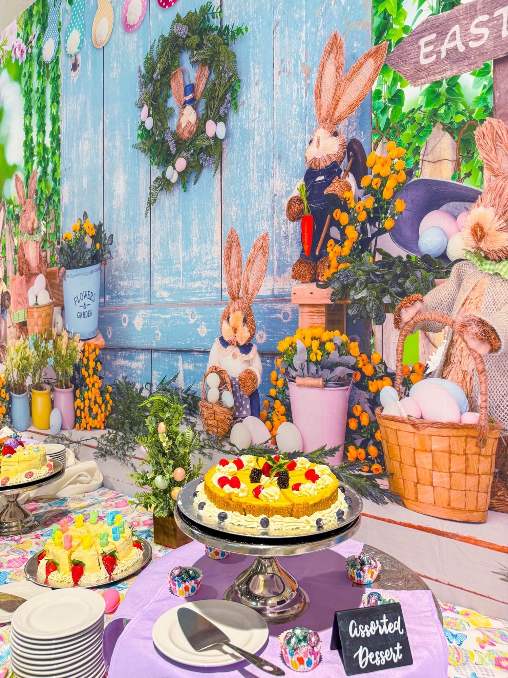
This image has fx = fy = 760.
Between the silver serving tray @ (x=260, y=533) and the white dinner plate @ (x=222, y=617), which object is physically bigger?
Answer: The silver serving tray.
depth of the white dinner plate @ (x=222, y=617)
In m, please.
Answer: About 1.28 m.
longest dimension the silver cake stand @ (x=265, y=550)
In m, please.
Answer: About 0.32 m.
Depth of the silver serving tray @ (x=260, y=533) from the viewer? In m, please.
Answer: About 1.34 m.
